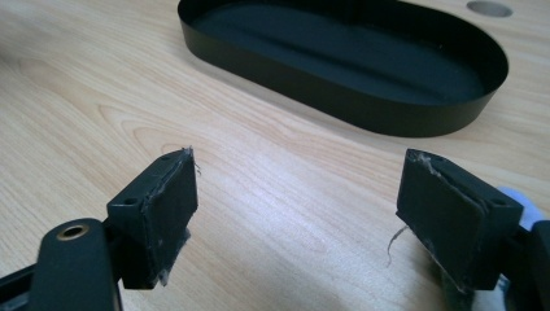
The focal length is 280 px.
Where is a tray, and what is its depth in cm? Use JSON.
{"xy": [337, 88], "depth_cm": 19.2}
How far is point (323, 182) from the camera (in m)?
0.173
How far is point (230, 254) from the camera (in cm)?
14.3
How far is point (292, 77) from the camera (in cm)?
21.0
